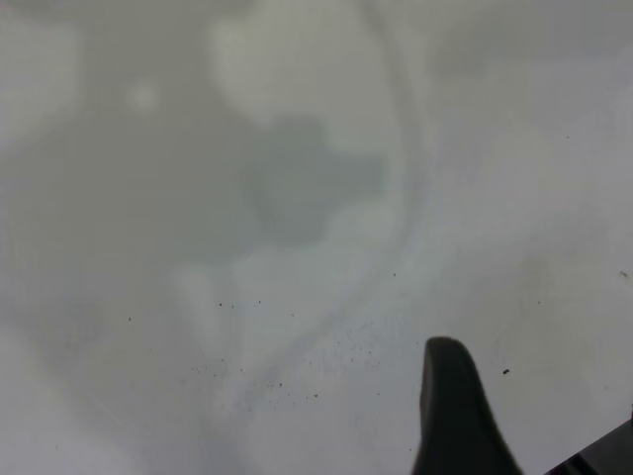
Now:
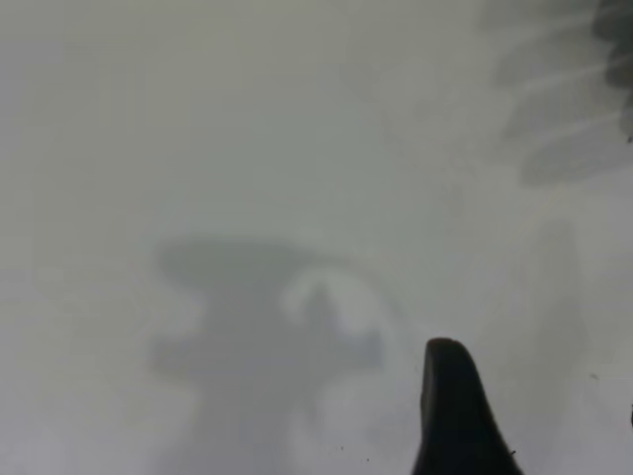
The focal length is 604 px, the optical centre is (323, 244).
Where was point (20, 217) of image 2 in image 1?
out of view
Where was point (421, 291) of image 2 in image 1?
[414, 156]
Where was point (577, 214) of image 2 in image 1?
out of view
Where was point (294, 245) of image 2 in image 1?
[206, 73]
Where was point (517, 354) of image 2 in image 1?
[532, 245]
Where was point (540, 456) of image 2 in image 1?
[534, 368]
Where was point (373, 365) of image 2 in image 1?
[331, 267]
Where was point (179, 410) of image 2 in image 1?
[19, 343]
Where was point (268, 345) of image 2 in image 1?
[165, 243]
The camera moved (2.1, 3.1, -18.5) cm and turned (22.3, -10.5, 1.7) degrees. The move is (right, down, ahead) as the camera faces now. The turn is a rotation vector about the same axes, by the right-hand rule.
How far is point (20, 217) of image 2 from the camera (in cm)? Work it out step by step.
Match in image 1: out of view, so can't triangulate
Depth by eye ≈ 42.7 cm
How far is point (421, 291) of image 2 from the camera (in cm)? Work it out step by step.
Match in image 1: (414, 156)
Lens distortion: small
With the camera's turn undone = (414, 156) rotated by (-22.3, 10.5, -1.7) degrees = (537, 392)
Parallax in x = 537 − 421 = 116 px
Pixels from centre = 537 − 323 = 214 px
Depth = (focal length × move right − pixels from centre × move ahead) ÷ parallax = (604 × 2.1 − 214 × (-18.5)) ÷ 116 = (1268.4 − (-3959)) ÷ 116 = 5227.4 ÷ 116 = 45.1 cm
